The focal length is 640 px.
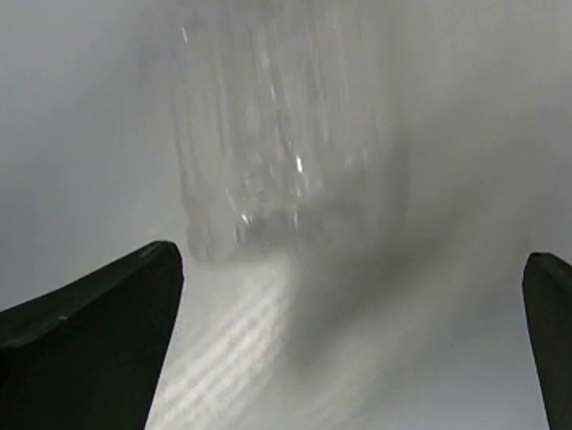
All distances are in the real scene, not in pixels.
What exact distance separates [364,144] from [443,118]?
0.031 meters

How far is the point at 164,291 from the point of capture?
147mm

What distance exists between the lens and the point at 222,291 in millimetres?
241

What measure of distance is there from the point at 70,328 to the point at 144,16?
0.583ft

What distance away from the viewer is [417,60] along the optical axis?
9.09 inches

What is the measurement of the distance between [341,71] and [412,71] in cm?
2.7

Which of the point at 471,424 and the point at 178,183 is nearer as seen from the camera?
the point at 471,424

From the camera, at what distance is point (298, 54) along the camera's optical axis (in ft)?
0.787

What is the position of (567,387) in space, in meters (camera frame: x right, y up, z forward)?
(0.052, -0.032, 0.113)

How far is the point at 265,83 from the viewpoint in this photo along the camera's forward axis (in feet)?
0.794

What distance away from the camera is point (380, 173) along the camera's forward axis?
0.232 m

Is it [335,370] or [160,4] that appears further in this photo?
[160,4]

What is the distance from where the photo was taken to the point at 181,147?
247mm

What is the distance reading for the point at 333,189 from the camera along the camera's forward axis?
0.770 feet

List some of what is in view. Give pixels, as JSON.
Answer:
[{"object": "blurred clear bottle", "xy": [278, 107]}]

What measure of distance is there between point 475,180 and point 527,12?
66 millimetres

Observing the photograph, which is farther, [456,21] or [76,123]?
[76,123]

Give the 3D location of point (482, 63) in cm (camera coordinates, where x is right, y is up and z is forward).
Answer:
(7.3, 5.6, 22.6)
